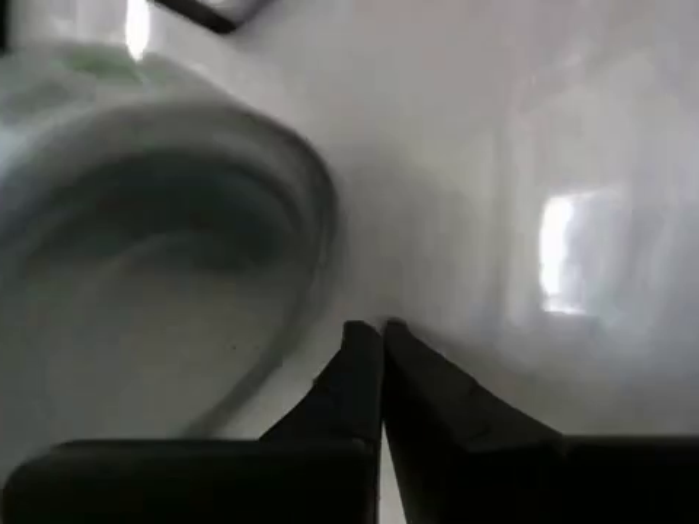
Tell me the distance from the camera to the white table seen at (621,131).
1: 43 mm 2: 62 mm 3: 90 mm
3
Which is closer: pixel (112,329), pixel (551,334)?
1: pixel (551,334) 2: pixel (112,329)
1
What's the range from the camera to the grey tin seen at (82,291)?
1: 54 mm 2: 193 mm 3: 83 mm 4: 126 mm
4
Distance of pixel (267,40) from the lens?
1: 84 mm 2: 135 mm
2
